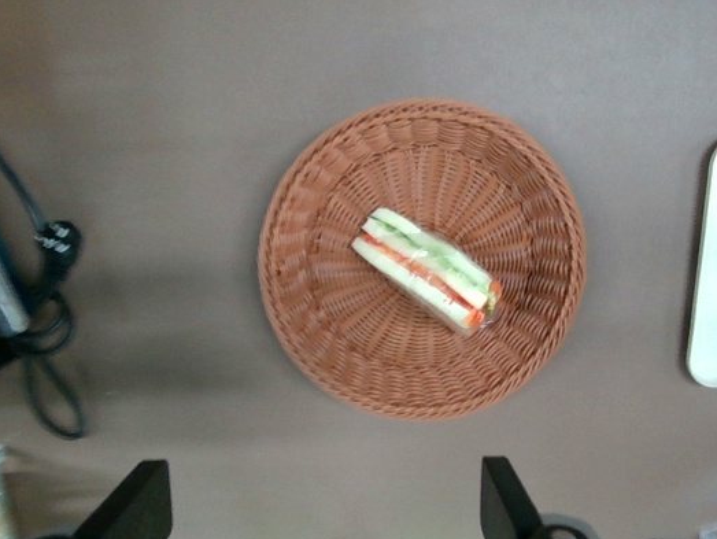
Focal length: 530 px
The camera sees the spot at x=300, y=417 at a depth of 57 cm.
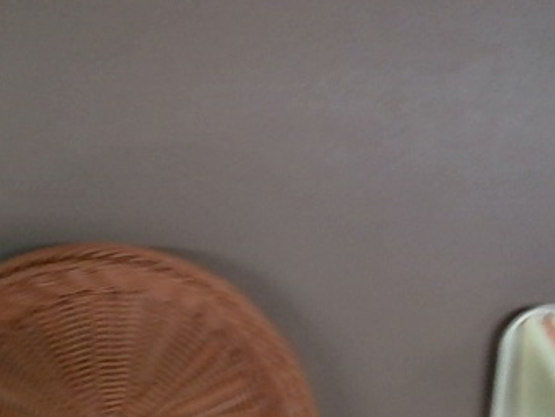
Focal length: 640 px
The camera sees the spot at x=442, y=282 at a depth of 47 cm.
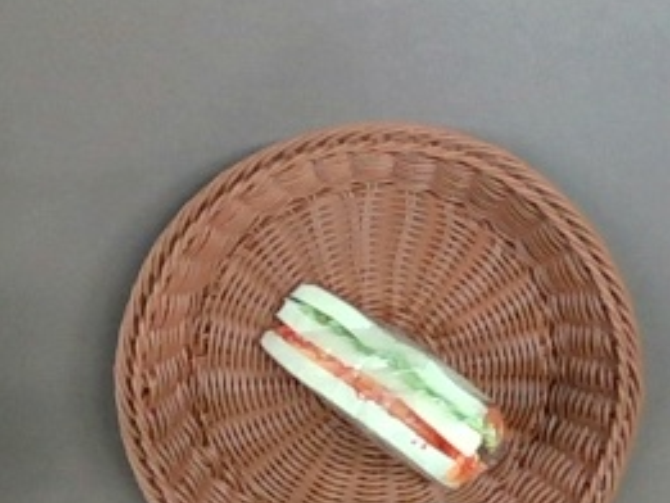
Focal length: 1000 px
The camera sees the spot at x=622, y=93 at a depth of 60 cm.
